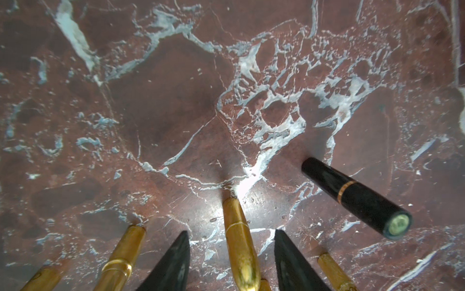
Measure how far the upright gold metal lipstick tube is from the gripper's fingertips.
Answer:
18 mm
